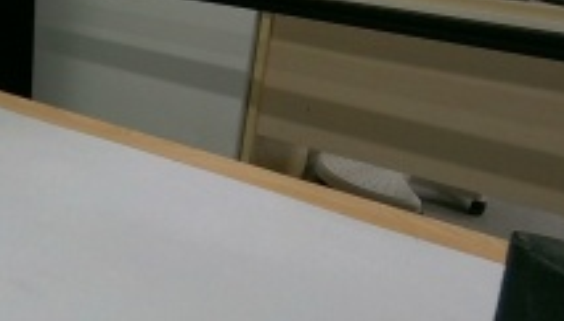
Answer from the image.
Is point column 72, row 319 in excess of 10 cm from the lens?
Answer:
Yep.
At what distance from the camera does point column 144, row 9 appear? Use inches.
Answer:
63.8 in.
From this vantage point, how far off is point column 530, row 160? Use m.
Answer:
1.407 m.
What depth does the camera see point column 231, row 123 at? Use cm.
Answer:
161.2 cm.
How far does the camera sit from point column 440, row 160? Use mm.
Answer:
1480 mm.
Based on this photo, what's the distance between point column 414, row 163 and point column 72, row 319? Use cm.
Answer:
131.1 cm.
